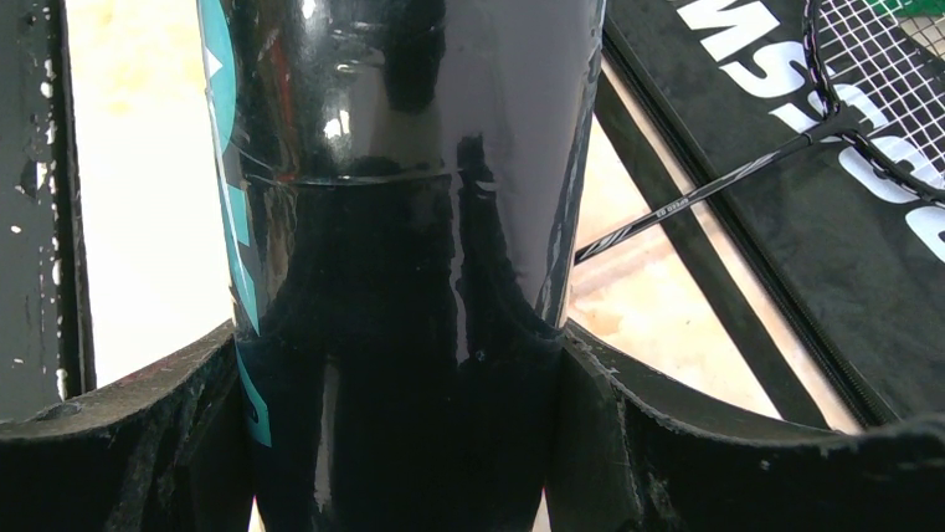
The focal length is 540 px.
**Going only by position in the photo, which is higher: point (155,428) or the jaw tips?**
the jaw tips

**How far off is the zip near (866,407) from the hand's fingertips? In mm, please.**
273mm

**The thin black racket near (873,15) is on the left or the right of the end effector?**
right

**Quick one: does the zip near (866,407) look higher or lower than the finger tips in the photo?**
lower

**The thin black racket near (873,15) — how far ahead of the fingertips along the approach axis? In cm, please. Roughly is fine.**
24cm

